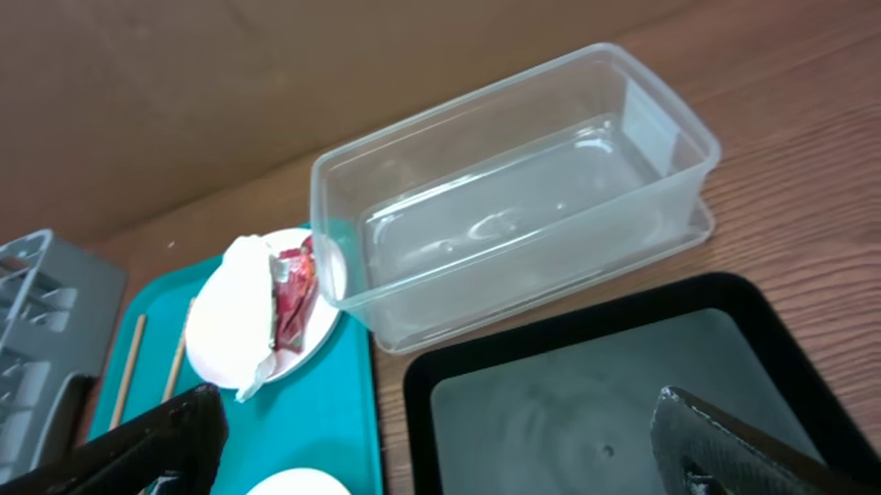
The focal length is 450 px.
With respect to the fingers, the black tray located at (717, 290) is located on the right.
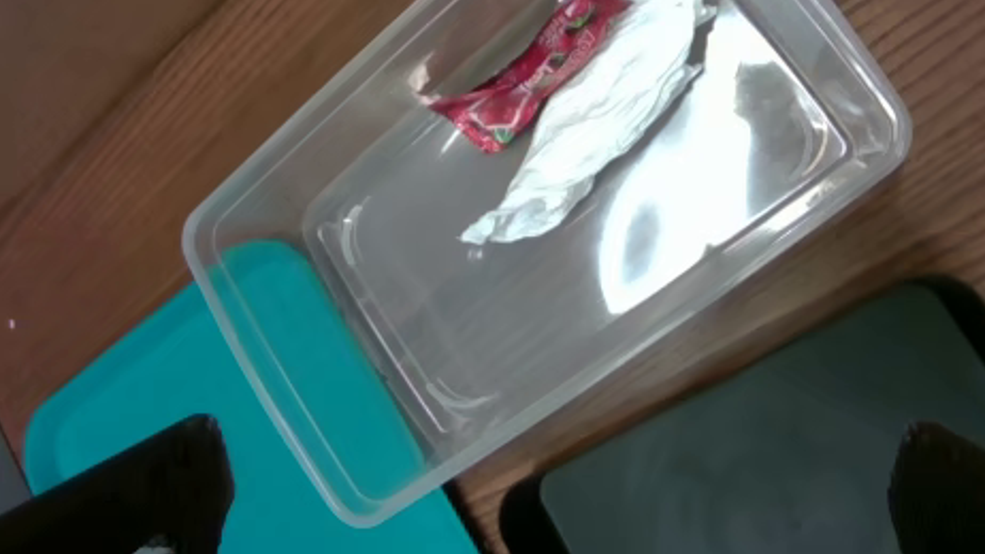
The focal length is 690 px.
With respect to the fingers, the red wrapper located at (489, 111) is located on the left.
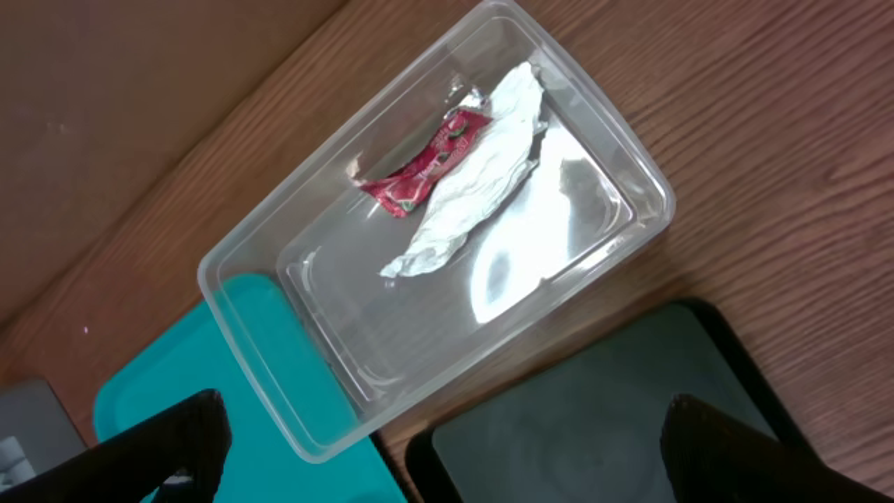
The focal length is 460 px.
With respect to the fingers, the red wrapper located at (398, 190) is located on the left.
